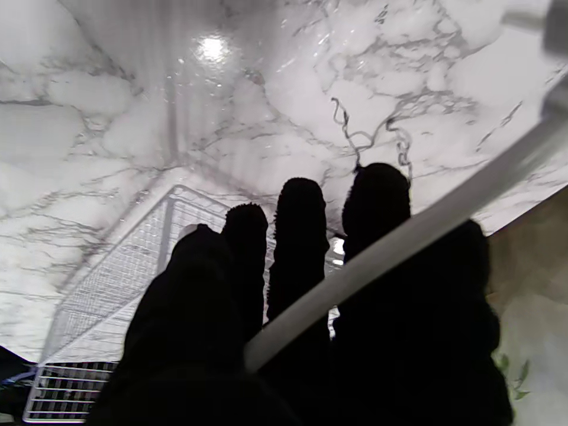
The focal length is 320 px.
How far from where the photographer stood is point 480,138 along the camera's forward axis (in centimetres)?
26.2

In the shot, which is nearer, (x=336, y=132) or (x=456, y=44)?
(x=456, y=44)

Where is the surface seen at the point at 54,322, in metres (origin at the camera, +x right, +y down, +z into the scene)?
(-0.293, 0.140, 0.413)

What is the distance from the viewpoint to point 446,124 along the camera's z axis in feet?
0.812

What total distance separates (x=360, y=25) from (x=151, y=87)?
13.0cm

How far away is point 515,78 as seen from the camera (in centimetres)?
21.8

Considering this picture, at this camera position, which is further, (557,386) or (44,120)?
(557,386)

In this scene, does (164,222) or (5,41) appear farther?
(164,222)

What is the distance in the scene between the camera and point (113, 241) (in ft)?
1.165

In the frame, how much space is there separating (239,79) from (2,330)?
2.195 feet

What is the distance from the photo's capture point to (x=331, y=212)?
340 millimetres

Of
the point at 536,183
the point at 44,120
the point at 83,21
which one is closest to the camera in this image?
the point at 83,21

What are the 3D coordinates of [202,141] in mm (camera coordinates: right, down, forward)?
(-61, -53, 247)

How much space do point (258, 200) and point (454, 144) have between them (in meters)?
0.177

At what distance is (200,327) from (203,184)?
23.3 cm

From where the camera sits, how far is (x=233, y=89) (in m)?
0.212

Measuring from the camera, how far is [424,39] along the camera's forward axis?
0.193 meters

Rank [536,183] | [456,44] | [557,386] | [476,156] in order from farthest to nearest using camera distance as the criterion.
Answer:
[557,386], [536,183], [476,156], [456,44]

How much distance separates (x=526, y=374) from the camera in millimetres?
537

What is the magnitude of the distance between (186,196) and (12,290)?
362 mm

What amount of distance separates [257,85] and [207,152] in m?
0.071

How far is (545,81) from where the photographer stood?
221mm

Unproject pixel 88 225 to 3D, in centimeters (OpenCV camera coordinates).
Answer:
(-19.4, 1.2, 32.6)
